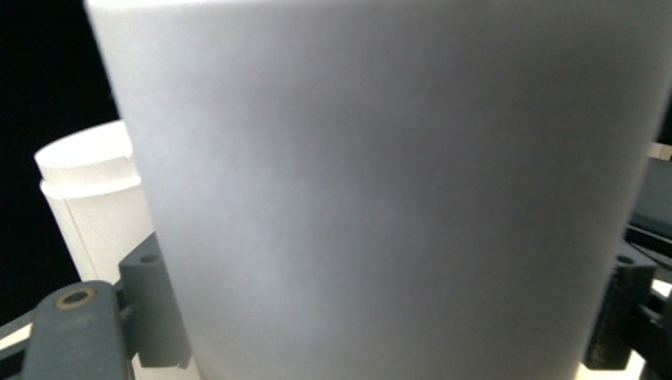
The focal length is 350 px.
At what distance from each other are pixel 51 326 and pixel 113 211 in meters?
0.066

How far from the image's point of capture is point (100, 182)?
113mm

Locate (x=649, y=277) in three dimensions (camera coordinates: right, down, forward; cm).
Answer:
(6.0, 1.7, 6.6)

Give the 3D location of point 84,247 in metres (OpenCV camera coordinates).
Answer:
(-0.090, 0.021, 0.123)

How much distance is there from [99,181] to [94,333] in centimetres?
7.3

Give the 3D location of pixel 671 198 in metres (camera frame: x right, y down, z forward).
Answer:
(0.809, 0.022, 0.826)

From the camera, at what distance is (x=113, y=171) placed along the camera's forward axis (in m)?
0.113

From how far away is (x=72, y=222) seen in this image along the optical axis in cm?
11.9

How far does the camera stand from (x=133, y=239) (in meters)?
0.121

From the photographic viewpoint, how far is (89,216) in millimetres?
116

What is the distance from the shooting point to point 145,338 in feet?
0.242

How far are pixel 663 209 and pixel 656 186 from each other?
115mm

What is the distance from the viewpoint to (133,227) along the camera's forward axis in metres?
0.120

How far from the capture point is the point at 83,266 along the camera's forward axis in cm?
12.9

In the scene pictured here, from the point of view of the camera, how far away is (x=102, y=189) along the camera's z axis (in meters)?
0.113
